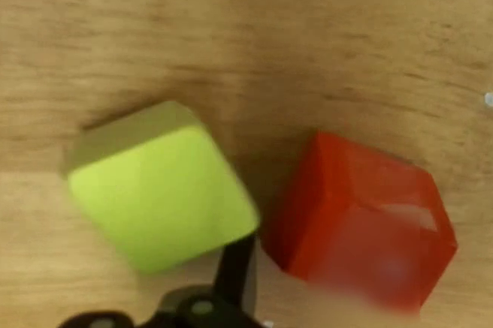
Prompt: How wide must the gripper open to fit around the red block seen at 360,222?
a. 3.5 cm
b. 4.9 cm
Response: b. 4.9 cm

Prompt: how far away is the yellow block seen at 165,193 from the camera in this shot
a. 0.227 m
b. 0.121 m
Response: b. 0.121 m

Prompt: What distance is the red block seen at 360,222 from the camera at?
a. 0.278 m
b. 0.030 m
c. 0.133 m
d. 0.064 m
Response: c. 0.133 m

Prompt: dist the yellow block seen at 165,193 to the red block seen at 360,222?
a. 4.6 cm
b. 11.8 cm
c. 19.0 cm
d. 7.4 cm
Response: a. 4.6 cm

